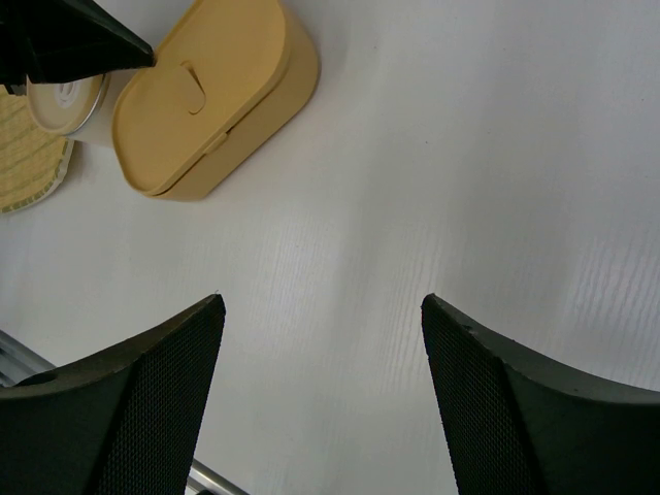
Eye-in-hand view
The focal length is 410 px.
<question>Depth to point (26, 383), please. Give it in meters.</question>
<answer>0.075</answer>
<question>Estimate how far from the lens the lunch box at (206, 93) is. Give it in meters.</question>
<answer>0.299</answer>
<question>Between point (627, 225) and point (289, 227), which is at greater depth?</question>
<answer>point (289, 227)</answer>
<question>Estimate how far from the lens the round tan container at (64, 99) is. Give it in meters.</question>
<answer>0.360</answer>
<question>Work out how far point (266, 243) is from the camera's viewpoint. Give it in meters.</question>
<answer>0.329</answer>
<question>farther from camera: point (553, 469) than point (24, 305)?</question>
<answer>No</answer>
<question>What's the z-distance of point (490, 332) from the camera? Give it in meters.</question>
<answer>0.109</answer>
<question>For the log: distance between the round tan container at (64, 99) and the lunch box at (206, 93)? Give it in meters.</question>
<answer>0.161</answer>
